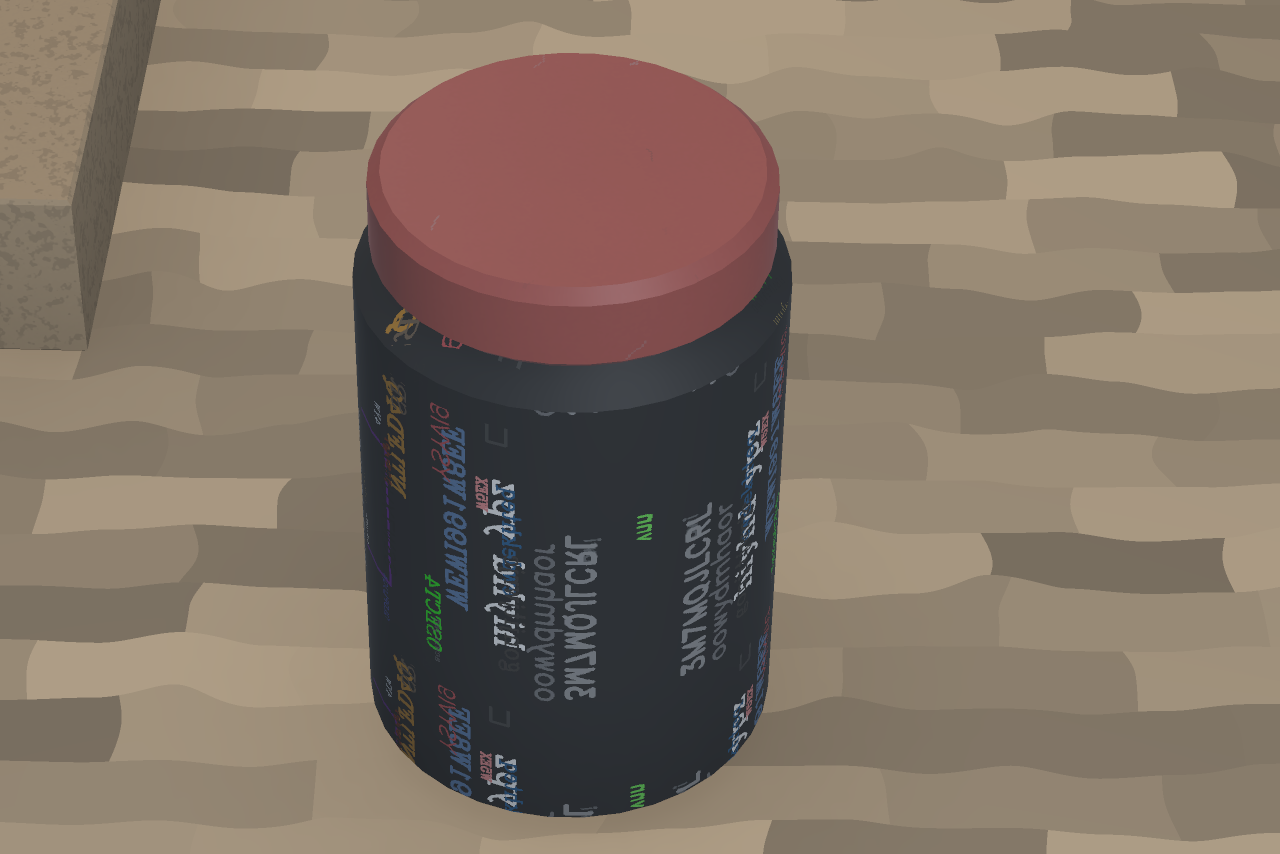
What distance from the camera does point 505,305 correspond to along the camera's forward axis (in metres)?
0.508

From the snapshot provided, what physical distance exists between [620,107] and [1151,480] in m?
0.157

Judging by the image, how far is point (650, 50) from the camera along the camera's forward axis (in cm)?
74.9

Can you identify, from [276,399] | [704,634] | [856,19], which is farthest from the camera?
[856,19]

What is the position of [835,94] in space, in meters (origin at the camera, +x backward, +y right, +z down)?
(-0.738, 0.041, -0.070)

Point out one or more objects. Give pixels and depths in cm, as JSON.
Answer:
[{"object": "jar", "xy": [571, 430], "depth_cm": 51.8}]

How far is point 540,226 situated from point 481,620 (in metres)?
0.068

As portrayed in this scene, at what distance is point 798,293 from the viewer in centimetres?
68.8

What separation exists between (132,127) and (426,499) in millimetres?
209

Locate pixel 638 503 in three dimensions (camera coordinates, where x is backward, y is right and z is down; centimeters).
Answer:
(-53.0, 0.0, 1.2)

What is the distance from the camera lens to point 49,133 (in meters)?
0.662

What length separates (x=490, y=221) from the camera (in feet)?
1.698

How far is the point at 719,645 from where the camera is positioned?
0.562 m

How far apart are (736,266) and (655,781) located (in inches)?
3.95

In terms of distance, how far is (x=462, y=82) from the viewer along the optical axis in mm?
544

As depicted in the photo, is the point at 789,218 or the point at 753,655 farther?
the point at 789,218

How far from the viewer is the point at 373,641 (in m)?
0.581

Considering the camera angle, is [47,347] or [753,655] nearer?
[753,655]
